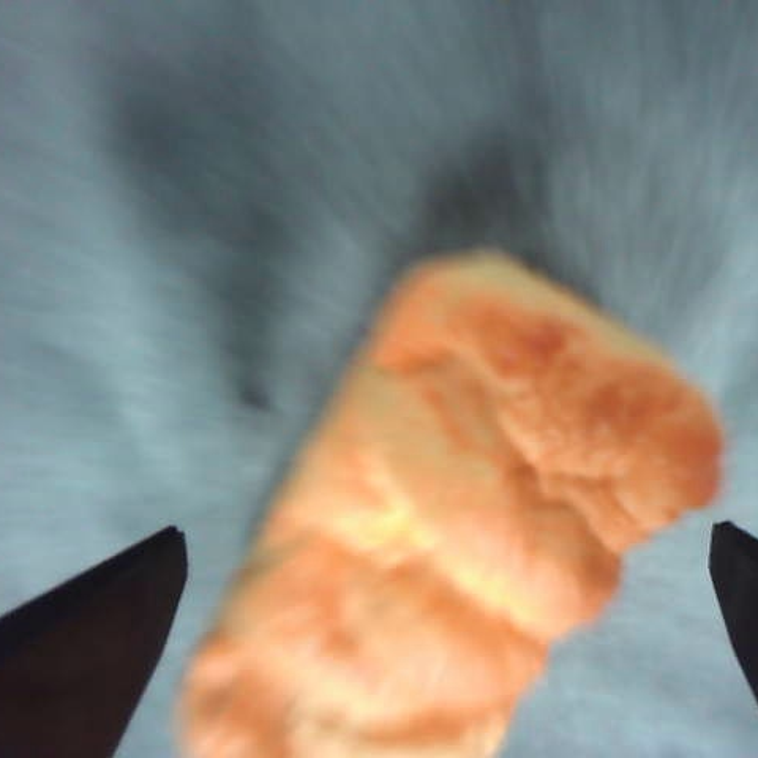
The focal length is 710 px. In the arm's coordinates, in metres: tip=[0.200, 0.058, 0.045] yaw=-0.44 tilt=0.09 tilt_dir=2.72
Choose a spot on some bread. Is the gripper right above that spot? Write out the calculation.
Bread: at (506, 441)
Where the gripper would land: (452, 547)
Error right in the picture ≈ 0.009 m
Error up in the picture ≈ 0.023 m
Picture right, in the arm's axes = (cos(yaw), sin(yaw)) = (cos(-0.44), sin(-0.44)) = (0.905, -0.426)
Picture up, in the arm's axes = (-sin(yaw), cos(yaw)) = (0.426, 0.905)
Move = error right · picture right + error up · picture up = 0.009 · (0.905, -0.426) + 0.023 · (0.426, 0.905) = (0.018, 0.017) m
Goal = tip + move = (0.200, 0.058) + (0.018, 0.017) = (0.218, 0.075) m
Length of the move = √(0.018² + 0.017²) = 0.025 m
Lined up (within 0.02 m)? 0.025 ≥ 0.02, so no
